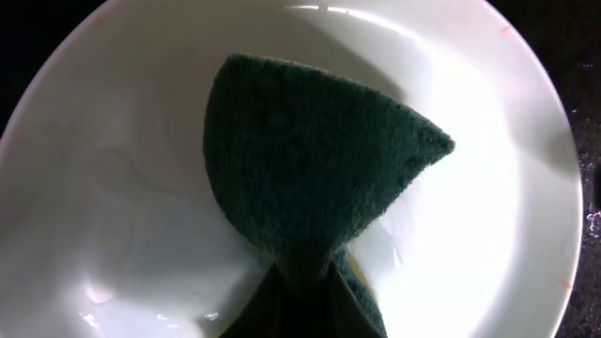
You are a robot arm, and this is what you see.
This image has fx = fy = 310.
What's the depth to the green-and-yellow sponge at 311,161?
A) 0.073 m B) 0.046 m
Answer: A
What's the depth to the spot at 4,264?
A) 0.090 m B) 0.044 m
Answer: A
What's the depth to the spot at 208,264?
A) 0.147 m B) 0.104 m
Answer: B
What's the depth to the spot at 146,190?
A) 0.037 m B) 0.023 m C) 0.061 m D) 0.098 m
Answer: D
